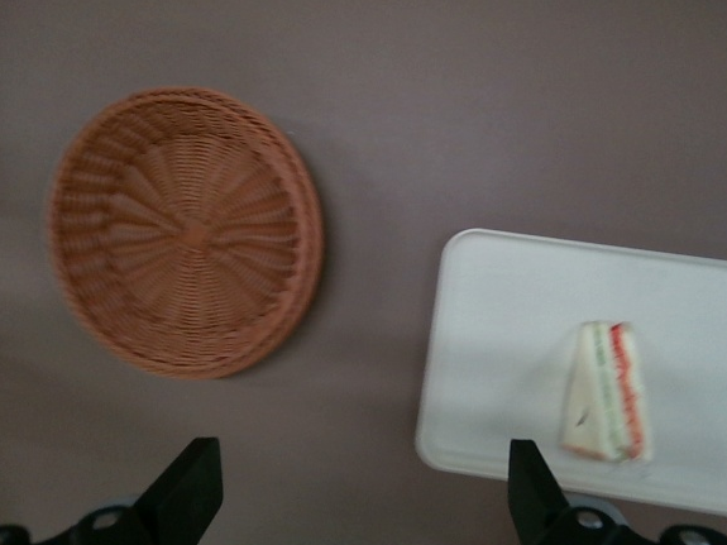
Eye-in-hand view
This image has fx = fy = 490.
[request] What planar move lines the claw up with the basket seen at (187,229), no forward motion?
[reply] Left 22.2 centimetres, then up 5.3 centimetres.
[request] remaining TCP advance to the basket?
[reply] 38.3 centimetres.
